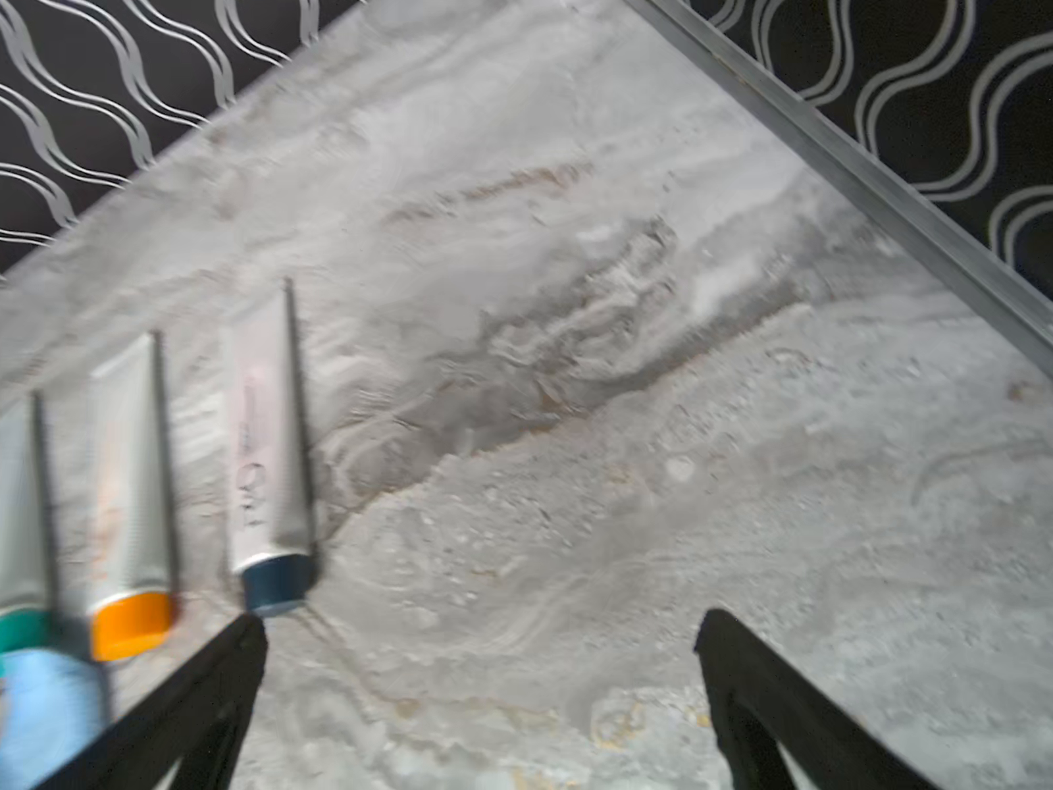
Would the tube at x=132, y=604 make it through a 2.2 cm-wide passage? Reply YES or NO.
NO.
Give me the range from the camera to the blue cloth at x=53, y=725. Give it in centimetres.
Roughly 23.0 cm from the viewpoint.
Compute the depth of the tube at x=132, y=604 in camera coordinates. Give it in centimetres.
I'd say 21.4 cm.
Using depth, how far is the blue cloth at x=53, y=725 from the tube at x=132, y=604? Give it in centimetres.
Looks like 8.8 cm.
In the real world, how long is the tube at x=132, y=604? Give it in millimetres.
I'd put the tube at x=132, y=604 at 176 mm.
